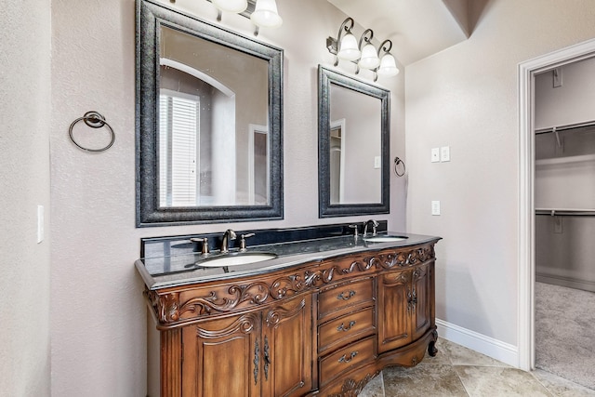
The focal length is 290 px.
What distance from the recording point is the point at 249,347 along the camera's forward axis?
117 centimetres

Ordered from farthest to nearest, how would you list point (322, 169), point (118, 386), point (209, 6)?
point (322, 169) > point (209, 6) > point (118, 386)

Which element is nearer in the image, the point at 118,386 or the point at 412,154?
the point at 118,386

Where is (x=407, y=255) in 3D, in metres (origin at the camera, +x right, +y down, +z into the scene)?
(0.69, 0.35, 1.82)

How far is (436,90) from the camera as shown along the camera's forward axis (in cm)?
245

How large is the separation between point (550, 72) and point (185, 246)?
4.49 m

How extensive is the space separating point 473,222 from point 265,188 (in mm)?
1633

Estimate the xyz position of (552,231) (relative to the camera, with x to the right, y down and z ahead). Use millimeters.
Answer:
(3222, 411, 3666)

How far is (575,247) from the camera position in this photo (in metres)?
3.51

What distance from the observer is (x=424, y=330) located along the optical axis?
196cm

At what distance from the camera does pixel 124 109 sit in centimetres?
135

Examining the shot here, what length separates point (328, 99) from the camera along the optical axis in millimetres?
2100

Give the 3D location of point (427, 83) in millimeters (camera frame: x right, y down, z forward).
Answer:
(1125, -1000, 2520)

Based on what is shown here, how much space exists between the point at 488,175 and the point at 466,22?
3.88 feet

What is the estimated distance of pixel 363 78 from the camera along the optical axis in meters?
2.35

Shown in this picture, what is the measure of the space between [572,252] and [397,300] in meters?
3.26

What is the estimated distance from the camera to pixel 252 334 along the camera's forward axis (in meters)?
1.18

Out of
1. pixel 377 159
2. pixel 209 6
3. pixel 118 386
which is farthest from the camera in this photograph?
pixel 377 159

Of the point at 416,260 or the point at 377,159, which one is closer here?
the point at 416,260

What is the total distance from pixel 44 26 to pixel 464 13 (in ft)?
8.51

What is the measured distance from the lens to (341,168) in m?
2.20

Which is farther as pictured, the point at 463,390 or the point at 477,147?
the point at 477,147

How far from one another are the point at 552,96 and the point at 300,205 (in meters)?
3.64
